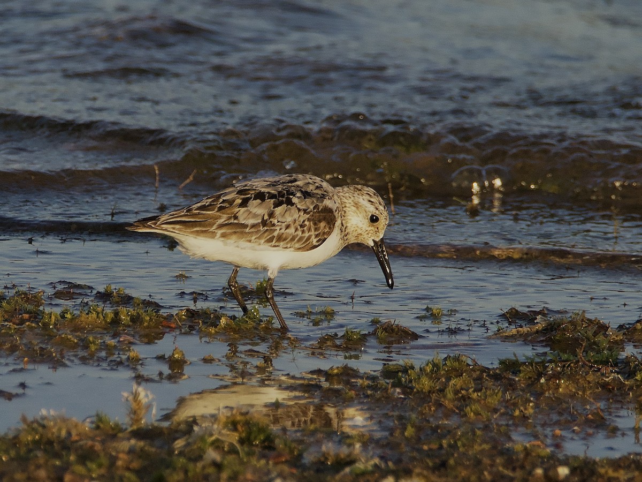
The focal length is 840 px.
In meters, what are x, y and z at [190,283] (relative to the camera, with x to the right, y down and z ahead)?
(-1.23, 0.40, 7.89)

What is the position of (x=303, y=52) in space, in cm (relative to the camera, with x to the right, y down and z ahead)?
(-34, -373, 1659)

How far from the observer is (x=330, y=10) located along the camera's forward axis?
1919cm

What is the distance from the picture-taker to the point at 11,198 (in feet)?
34.4

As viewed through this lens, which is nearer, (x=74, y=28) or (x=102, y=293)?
(x=102, y=293)

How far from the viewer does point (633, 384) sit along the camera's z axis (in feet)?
17.4

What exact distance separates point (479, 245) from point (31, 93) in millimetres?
8617

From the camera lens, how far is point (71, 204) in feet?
34.5

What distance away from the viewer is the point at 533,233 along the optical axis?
10156 millimetres

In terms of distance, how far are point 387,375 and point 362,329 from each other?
1.10 m

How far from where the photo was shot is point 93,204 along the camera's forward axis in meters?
10.6

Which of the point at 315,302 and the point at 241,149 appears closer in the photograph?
the point at 315,302

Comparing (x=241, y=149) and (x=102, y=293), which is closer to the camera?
(x=102, y=293)

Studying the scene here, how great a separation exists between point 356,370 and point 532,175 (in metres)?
7.53

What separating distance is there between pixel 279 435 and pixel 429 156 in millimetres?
8778

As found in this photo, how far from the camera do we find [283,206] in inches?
275

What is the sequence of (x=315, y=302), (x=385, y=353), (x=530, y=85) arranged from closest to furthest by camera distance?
(x=385, y=353)
(x=315, y=302)
(x=530, y=85)

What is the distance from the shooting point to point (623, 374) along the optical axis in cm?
557

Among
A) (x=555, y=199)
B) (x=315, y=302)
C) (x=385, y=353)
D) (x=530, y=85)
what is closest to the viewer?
(x=385, y=353)

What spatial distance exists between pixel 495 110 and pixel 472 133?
1.38 meters

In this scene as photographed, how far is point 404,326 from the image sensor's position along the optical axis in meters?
6.76

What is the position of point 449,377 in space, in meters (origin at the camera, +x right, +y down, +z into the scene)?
(0.83, 0.88, 5.41)

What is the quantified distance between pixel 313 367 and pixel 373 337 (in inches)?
32.6
